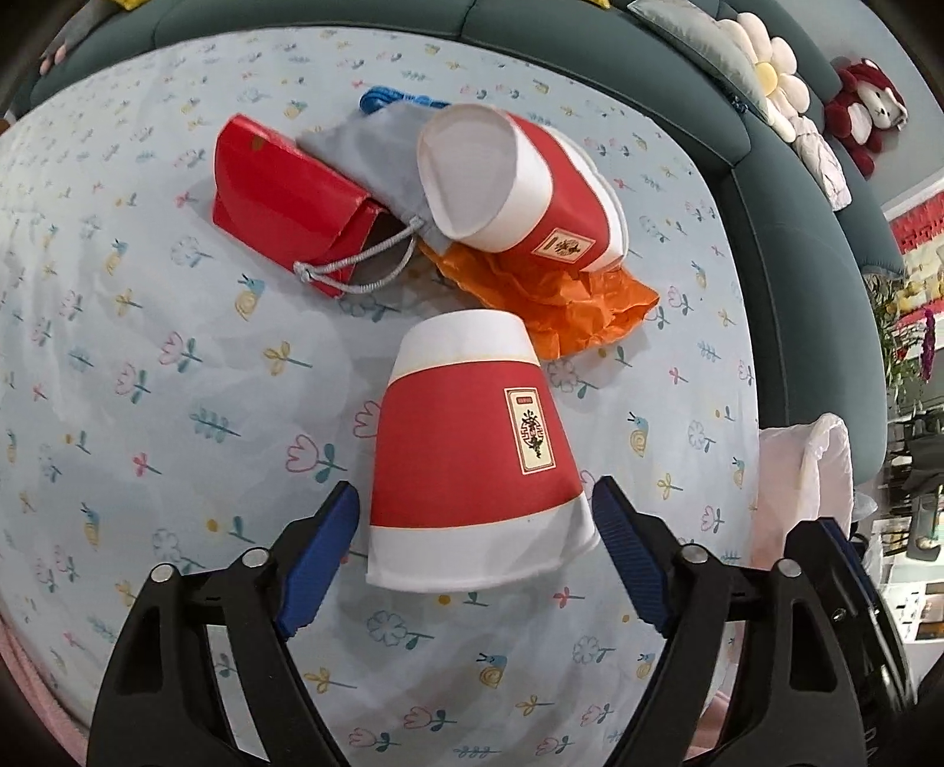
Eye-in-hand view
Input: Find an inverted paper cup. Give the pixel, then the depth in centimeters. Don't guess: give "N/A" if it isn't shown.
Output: (x=472, y=455), 10.2 cm
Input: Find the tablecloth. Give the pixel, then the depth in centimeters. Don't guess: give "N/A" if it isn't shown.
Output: (x=177, y=412), 11.3 cm
